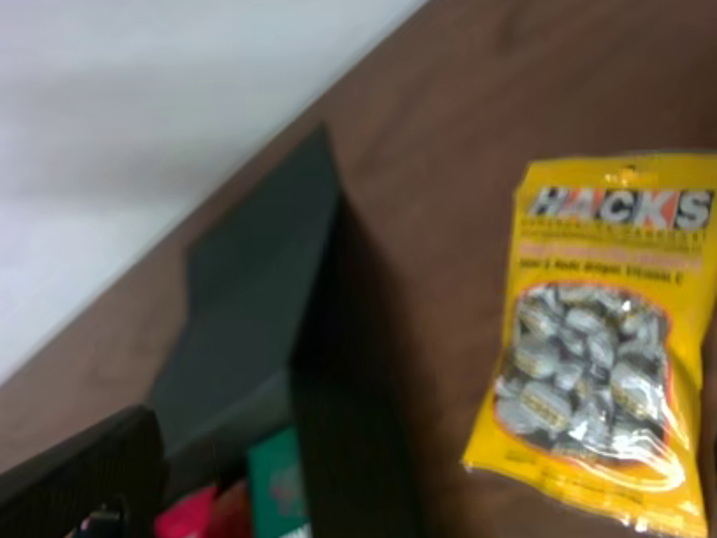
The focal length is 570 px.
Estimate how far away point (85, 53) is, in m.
0.427
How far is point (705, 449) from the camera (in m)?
0.231
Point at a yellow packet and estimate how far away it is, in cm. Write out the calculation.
Pixel: (624, 220)
Opposite edges: (583, 509), (626, 157)
Size in the image = √((626 - 583)² + (509 - 157)²) = 355 px
True size ≈ 16.4 cm
Depth = focal length · true size / size in the image = 570 · 16.4 / 355 = 26.3 cm
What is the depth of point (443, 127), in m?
0.379
